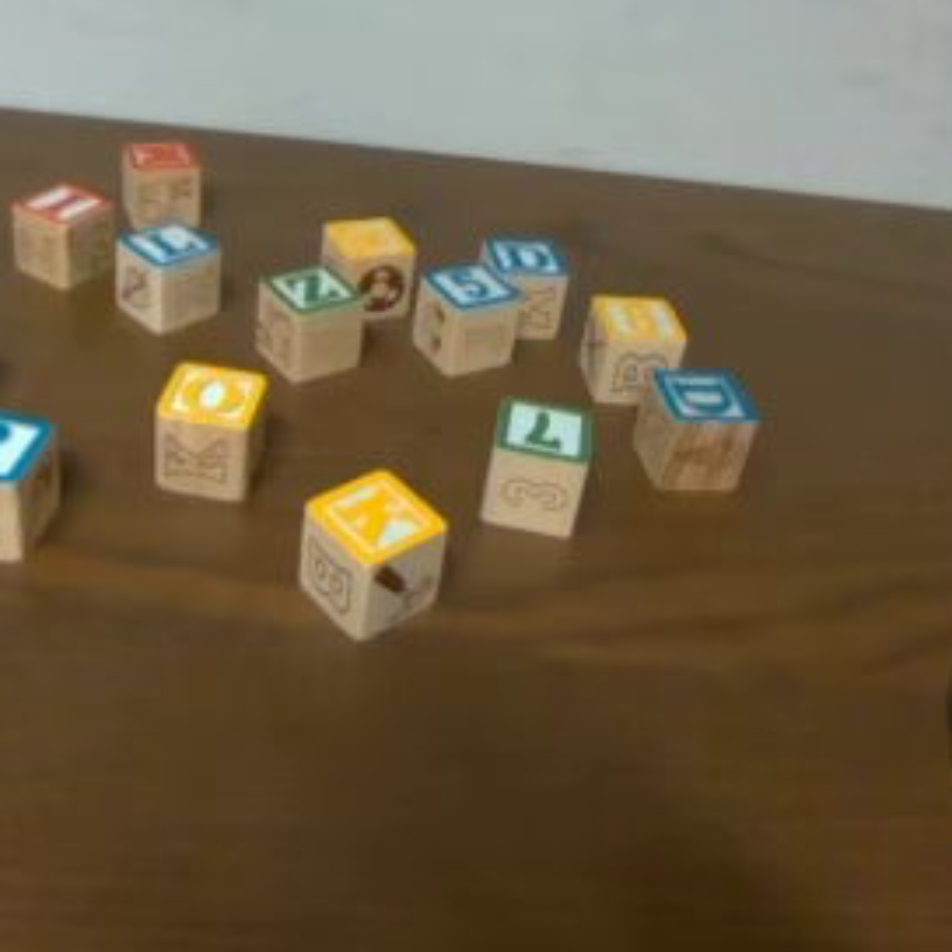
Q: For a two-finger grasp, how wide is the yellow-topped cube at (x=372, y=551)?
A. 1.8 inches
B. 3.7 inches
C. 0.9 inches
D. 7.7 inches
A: A. 1.8 inches
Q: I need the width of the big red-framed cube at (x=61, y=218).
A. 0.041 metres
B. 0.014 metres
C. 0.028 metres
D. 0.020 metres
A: A. 0.041 metres
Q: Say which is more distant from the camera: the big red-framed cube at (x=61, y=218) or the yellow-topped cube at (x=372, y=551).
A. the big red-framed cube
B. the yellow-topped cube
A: A. the big red-framed cube
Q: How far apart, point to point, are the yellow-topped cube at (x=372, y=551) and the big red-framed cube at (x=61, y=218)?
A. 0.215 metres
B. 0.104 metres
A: A. 0.215 metres
